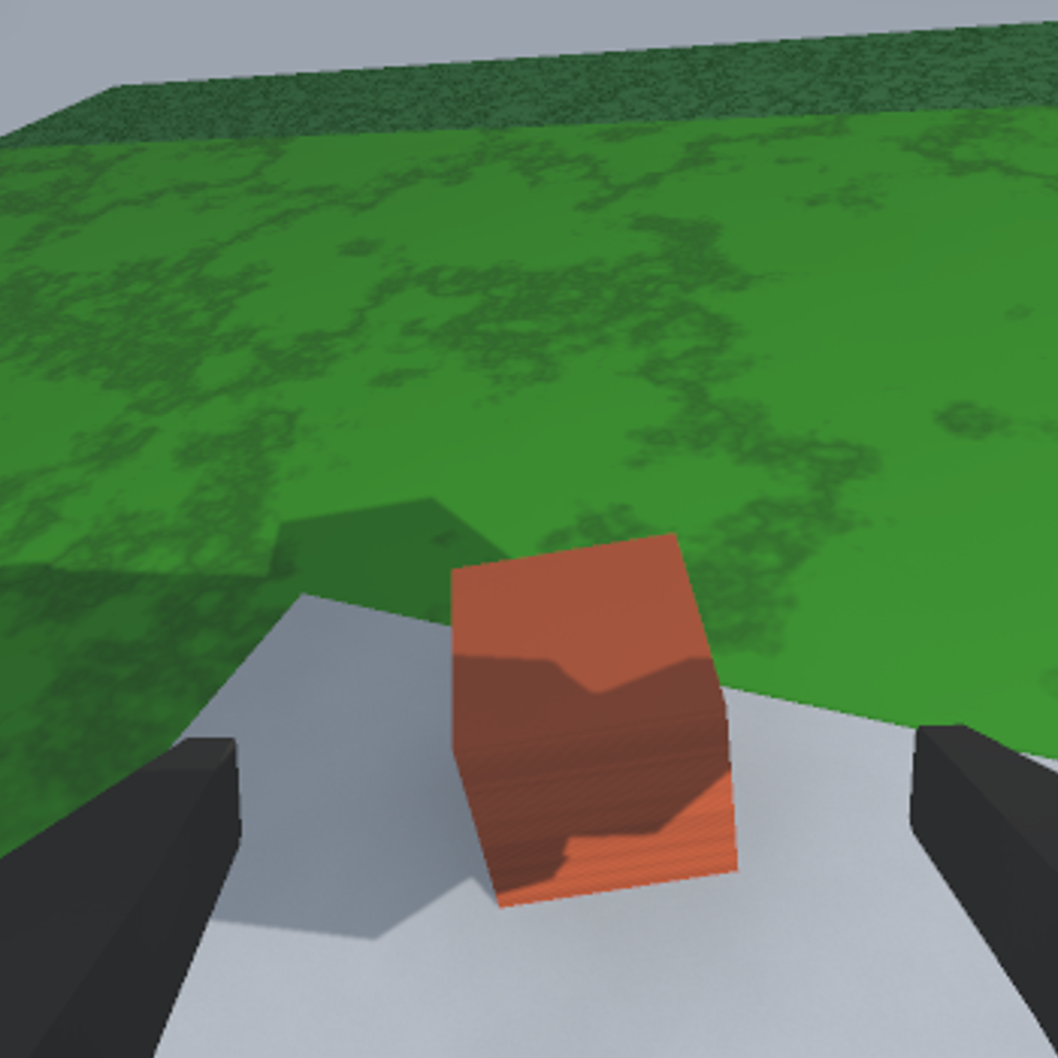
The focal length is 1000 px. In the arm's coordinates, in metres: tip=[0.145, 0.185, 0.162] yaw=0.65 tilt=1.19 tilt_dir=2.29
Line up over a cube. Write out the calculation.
Cube: at (590, 723)
Going straight down, the gripper lands at: (628, 1026)
Offset right in the image ≈ 0.002 m
Offset up in the image ≈ 0.025 m
Image right, in the arm's axes = (cos(yaw), sin(yaw)) = (cos(0.65), sin(0.65)) = (0.796, 0.605)
Image up, in the arm's axes = (-sin(yaw), cos(yaw)) = (-0.605, 0.796)
Move = offset right × image right + offset up × image up = 0.002 × (0.796, 0.605) + 0.025 × (-0.605, 0.796) = (-0.014, 0.021) m
New position = tip + move = (0.145, 0.185) + (-0.014, 0.021) = (0.131, 0.206) m
Distance to move = √((-0.014)² + 0.021²) = 0.025 m
Lined up to begin with (within 0.02 m)? 0.025 ≥ 0.02, so no
